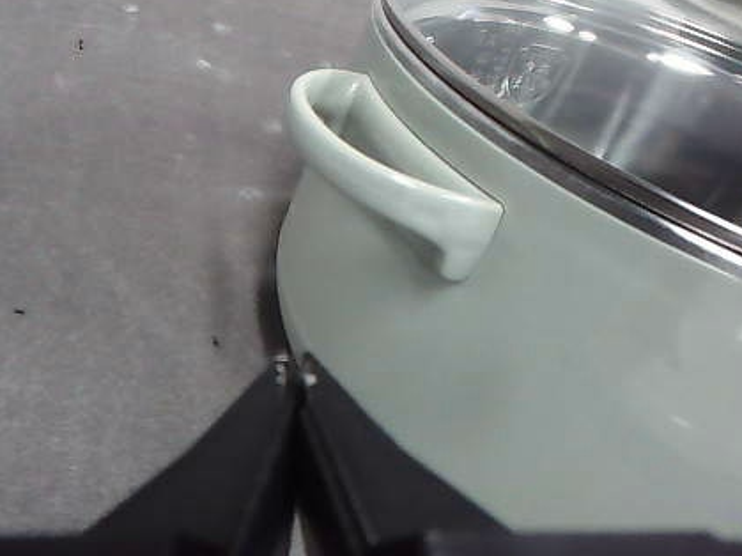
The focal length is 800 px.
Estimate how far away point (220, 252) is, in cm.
35.7
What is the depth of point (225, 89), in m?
0.498
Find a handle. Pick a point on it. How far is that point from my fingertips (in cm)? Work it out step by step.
Where the fingertips would meet: pixel (294, 379), depth ≈ 13.3 cm
Handle: pixel (432, 202), depth ≈ 20.1 cm
Forward = object depth − fingertip depth = 20.1 − 13.3 = 6.8 cm
Right of the fingertips ≈ 3.5 cm
Down from the fingertips ≈ -3.0 cm
Straight-line distance = √(forward² + right² + down²) = √(6.8² + 3.5² + (-3.0)²) = 8.2 cm
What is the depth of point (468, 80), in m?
0.215
